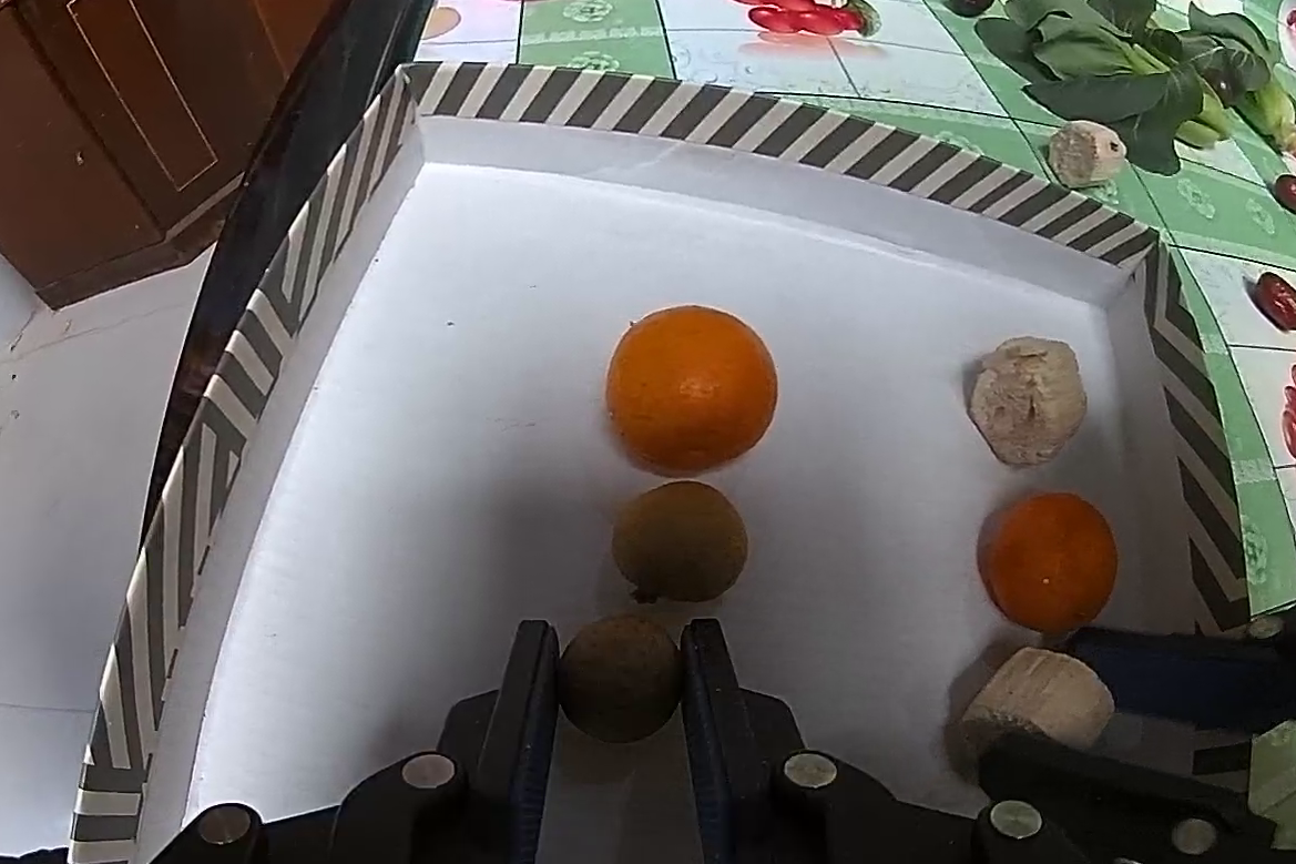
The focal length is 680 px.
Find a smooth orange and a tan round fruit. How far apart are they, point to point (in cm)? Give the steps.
Smooth orange: pixel (690, 379), depth ≈ 12.5 cm
Tan round fruit: pixel (622, 664), depth ≈ 11.1 cm
Offset in the image plane ≈ 5.1 cm
Depth offset = 12.5 - 11.1 = 1.4 cm
Straight-line distance = √(offset in the image plane² + depth offset²) = √(5.1² + 1.4²) = 5.3 cm
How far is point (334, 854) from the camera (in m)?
0.063
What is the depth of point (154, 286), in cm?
115.9
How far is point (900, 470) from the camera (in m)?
0.150
